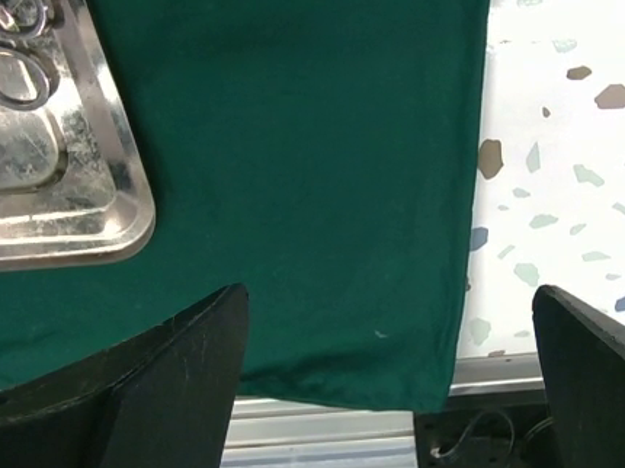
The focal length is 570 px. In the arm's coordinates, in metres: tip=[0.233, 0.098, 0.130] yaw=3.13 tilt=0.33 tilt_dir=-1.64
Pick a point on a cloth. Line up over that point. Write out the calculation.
Cloth: at (313, 90)
Spot straight below the gripper: (386, 129)
Error right in the image ≈ -0.031 m
Error up in the image ≈ 0.018 m
Image right, in the arm's axes = (cos(yaw), sin(yaw)) = (cos(3.13), sin(3.13)) = (-1.000, 0.012)
Image up, in the arm's axes = (-sin(yaw), cos(yaw)) = (-0.012, -1.000)
Move = error right × image right + error up × image up = -0.031 × (-1.000, 0.012) + 0.018 × (-0.012, -1.000) = (0.031, -0.018) m
Goal = tip + move = (0.233, 0.098) + (0.031, -0.018) = (0.264, 0.080) m
Length of the move = √(0.031² + (-0.018)²) = 0.036 m
Lined up already (within 0.02 m)? 0.036 ≥ 0.02, so no
